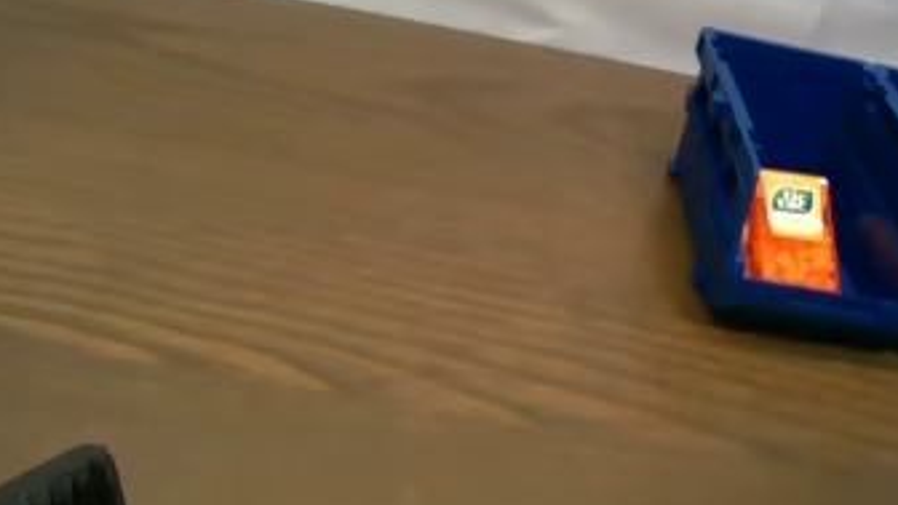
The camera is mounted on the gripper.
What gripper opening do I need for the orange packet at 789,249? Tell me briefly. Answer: Looks like 3.9 cm.
